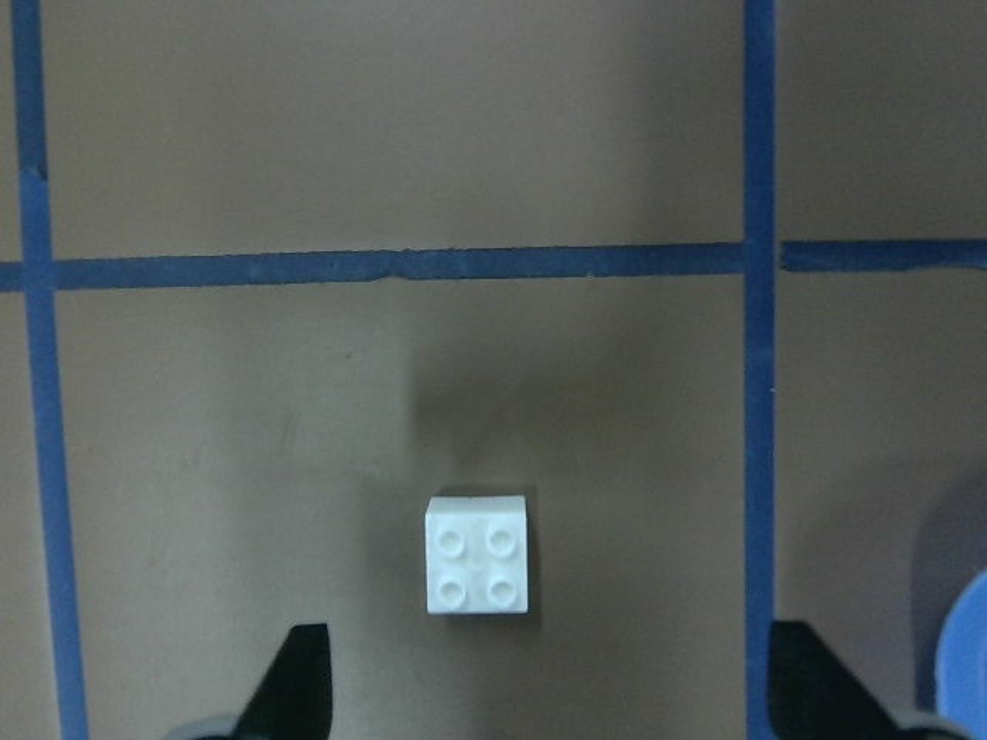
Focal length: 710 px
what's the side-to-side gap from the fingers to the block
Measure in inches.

left 0.8

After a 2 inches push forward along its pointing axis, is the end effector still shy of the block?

Yes

